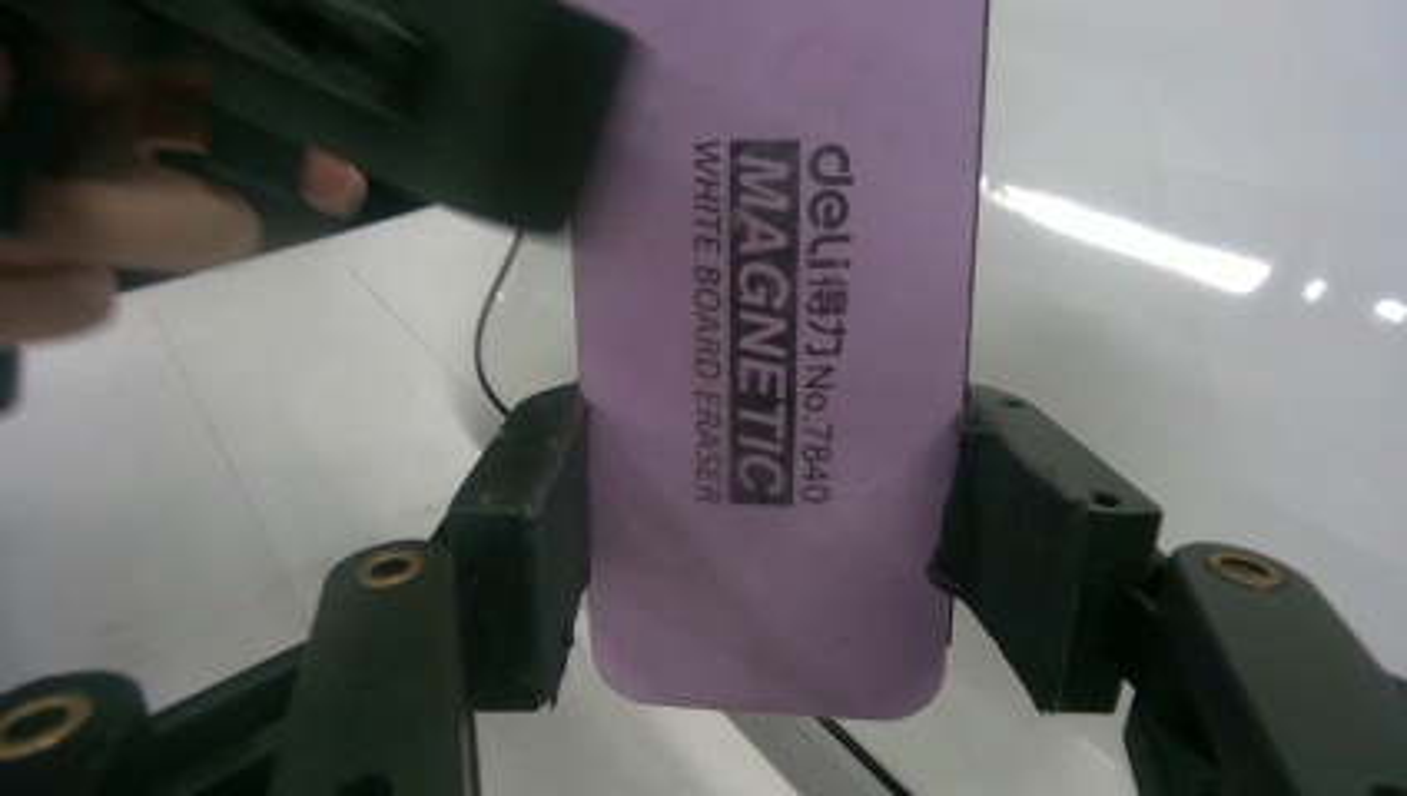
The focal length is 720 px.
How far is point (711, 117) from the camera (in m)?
0.085
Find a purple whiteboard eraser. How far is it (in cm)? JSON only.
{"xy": [725, 631], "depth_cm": 10.0}
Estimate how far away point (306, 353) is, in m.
0.343
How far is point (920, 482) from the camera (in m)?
0.094
